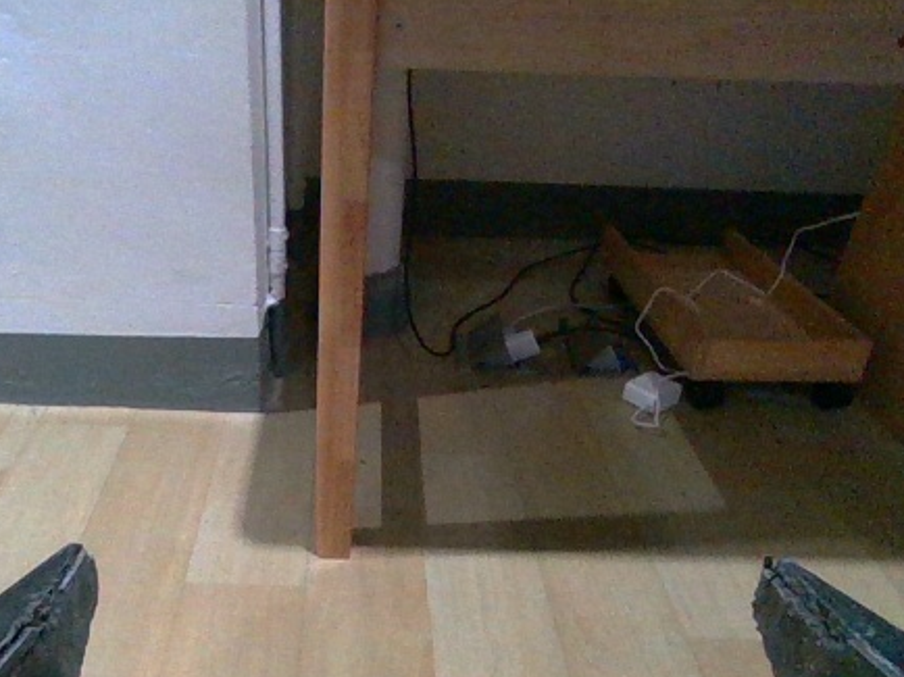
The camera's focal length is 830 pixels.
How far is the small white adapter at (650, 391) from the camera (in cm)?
111.2
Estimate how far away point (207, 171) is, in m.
0.902
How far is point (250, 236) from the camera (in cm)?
93.3
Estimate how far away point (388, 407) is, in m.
1.122
